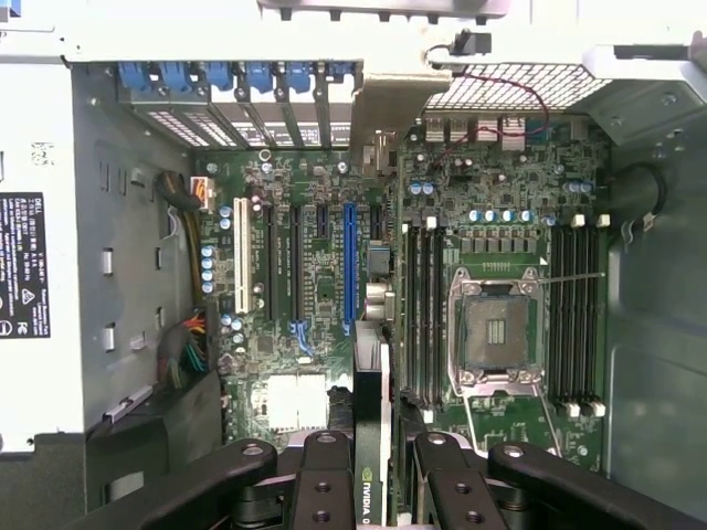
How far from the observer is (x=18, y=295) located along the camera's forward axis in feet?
0.622

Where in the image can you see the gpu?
(370, 425)

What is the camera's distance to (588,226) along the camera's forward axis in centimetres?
33.5

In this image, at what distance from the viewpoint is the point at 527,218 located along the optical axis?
0.336 metres

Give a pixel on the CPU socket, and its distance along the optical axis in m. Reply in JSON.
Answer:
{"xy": [497, 331], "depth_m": 0.343}

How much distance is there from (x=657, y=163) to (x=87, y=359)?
359mm

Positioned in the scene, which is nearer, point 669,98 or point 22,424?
point 22,424

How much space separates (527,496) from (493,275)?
26.1cm

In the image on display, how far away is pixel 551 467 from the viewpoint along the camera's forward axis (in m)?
0.094

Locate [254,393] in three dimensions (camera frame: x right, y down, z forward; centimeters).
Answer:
(-7.7, 9.7, 34.0)

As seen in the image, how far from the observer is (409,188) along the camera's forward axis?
0.335 meters

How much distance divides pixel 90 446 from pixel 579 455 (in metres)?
0.350

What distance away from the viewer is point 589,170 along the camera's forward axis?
1.124 feet

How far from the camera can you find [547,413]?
323mm

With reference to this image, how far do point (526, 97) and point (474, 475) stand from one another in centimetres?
25.5

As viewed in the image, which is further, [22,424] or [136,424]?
[136,424]

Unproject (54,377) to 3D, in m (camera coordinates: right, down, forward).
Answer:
(-0.133, 0.048, 0.192)

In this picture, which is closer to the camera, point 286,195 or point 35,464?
point 35,464

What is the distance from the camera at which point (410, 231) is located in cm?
33.5
